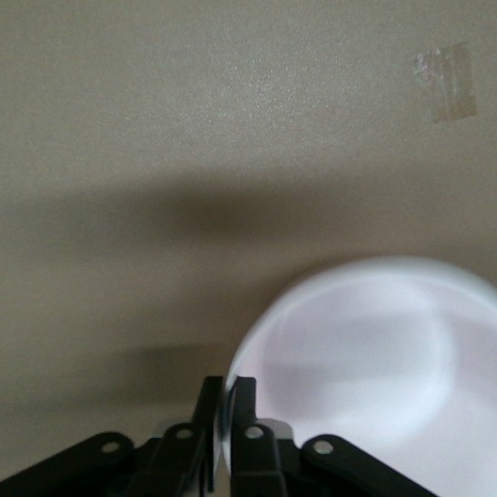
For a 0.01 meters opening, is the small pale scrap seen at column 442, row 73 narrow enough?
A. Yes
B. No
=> B.
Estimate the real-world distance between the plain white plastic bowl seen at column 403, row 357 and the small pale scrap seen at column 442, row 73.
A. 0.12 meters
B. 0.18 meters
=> A.
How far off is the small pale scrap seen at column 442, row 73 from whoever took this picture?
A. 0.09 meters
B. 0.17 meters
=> B.
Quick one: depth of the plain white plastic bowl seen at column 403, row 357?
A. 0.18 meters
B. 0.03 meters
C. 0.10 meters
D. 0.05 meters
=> A.
